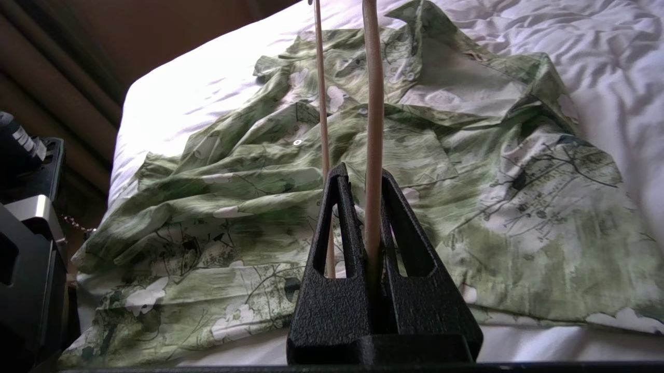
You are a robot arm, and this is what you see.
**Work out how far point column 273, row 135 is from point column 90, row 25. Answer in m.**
1.255 m

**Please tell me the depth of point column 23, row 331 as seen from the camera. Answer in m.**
0.360 m

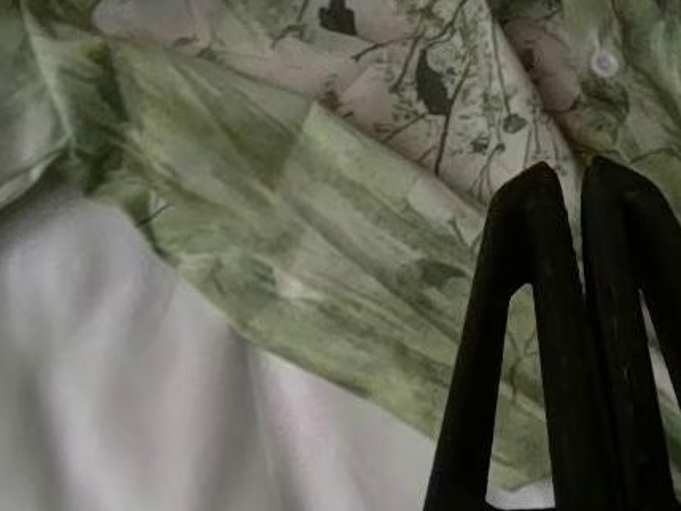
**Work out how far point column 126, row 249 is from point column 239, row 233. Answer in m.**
0.036 m

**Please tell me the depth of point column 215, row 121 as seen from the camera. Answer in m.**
0.334 m

